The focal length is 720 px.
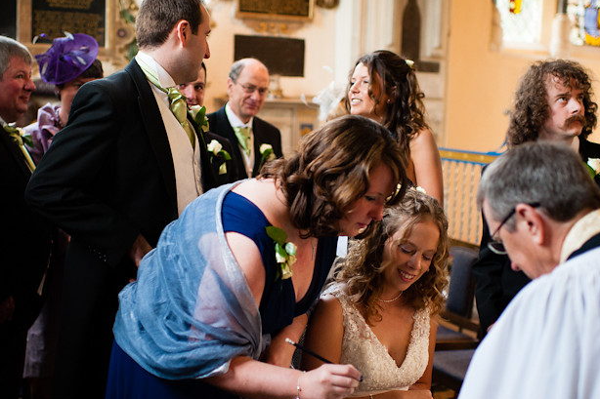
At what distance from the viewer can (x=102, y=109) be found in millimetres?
2229

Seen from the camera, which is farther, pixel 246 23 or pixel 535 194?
pixel 246 23

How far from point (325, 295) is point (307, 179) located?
64cm

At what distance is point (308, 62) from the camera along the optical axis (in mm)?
8619

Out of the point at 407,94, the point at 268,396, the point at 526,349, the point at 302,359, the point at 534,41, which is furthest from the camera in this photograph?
the point at 534,41

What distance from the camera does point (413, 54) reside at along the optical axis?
8.60 m

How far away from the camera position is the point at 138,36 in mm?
2485

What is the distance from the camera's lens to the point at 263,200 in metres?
1.64

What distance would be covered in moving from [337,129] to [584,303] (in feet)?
2.18

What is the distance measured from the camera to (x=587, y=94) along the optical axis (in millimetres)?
2666

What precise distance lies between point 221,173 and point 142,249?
2.04 ft

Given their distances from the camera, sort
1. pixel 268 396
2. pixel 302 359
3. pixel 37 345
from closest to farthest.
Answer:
pixel 268 396, pixel 302 359, pixel 37 345

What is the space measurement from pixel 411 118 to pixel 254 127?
1997 mm

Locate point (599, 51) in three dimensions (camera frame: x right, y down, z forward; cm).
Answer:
(430, -213, 1064)

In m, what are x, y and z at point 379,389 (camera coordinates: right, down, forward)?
(0.24, 0.57, 2.14)

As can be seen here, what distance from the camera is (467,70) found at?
385 inches

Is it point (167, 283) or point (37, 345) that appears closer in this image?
point (167, 283)

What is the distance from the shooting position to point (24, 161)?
3026 mm

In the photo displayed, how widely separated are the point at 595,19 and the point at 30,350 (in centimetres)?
967

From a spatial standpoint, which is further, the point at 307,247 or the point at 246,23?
the point at 246,23

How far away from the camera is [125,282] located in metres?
2.31

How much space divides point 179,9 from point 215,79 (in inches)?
230

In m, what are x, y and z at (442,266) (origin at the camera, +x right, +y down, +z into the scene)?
(0.45, 0.21, 2.30)
